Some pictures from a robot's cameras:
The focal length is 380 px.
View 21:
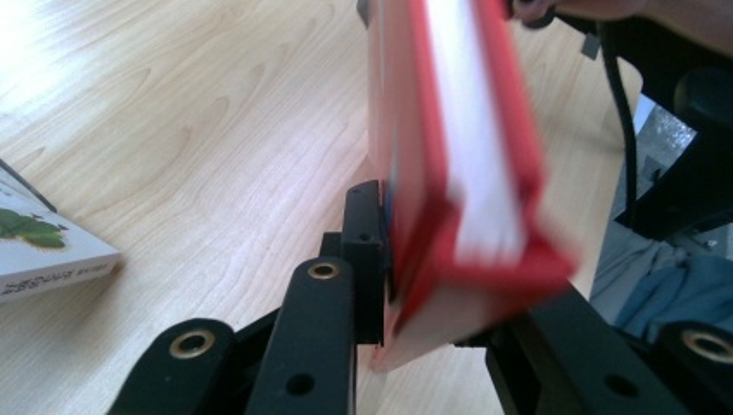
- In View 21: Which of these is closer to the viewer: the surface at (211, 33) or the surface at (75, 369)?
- The surface at (75, 369)
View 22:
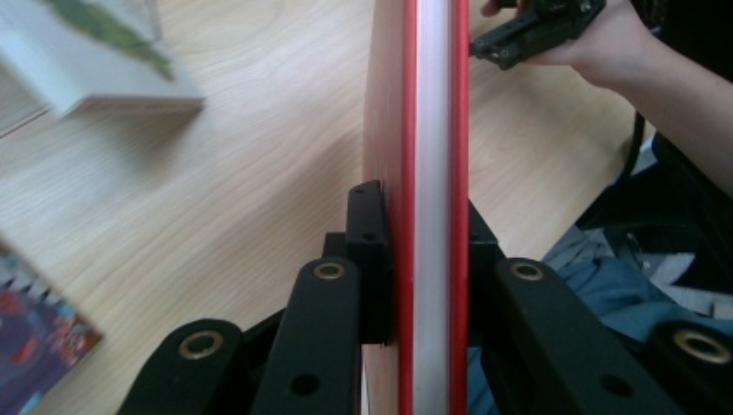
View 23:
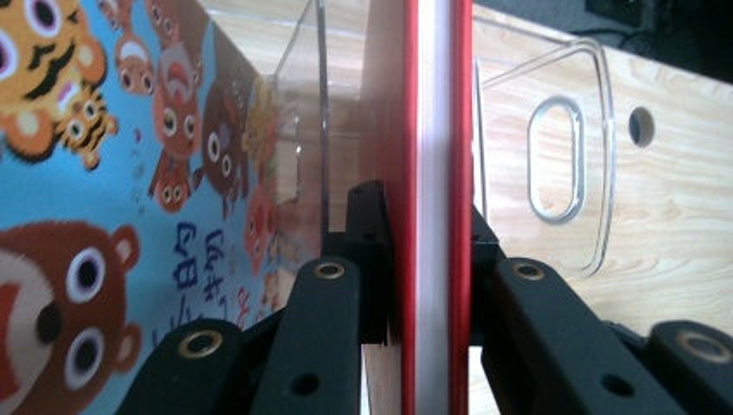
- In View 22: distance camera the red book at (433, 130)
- Around 7.1cm
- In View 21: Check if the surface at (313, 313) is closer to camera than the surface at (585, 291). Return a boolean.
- True
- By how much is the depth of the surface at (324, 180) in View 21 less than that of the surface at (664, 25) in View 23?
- 112.6cm
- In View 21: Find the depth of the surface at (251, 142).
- Around 30.2cm
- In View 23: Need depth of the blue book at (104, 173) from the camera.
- Around 9.0cm
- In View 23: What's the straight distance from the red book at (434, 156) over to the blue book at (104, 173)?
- Around 7.8cm
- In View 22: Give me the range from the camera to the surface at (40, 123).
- Around 24.8cm
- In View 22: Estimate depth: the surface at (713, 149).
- Around 32.2cm
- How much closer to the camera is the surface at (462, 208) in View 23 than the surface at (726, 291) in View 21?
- 27.6cm
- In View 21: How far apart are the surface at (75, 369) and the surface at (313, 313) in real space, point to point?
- Around 23.0cm
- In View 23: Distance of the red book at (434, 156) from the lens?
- Around 7.1cm
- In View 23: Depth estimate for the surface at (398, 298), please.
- Around 7.6cm
